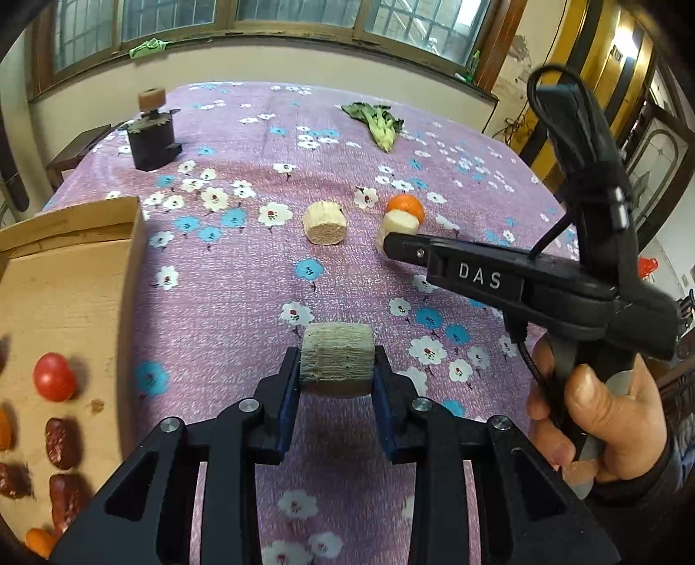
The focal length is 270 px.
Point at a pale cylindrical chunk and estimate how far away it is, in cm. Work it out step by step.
Pixel: (336, 365)
Edge pixels: (301, 358), (373, 361)
Apparent span = √((373 − 301)² + (361 − 358)²) = 72 px
Physical span ≈ 2.9 cm
Distance = focal length × physical span ÷ apparent span = 270 × 2.9 ÷ 72 = 10.9 cm
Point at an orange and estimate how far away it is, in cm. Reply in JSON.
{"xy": [406, 203], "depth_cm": 21.7}
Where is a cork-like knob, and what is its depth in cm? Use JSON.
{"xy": [153, 98], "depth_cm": 18.1}
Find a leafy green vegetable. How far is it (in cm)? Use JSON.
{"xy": [385, 126], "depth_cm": 34.7}
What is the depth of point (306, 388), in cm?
10.4
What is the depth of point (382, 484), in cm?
11.6
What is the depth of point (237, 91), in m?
0.42
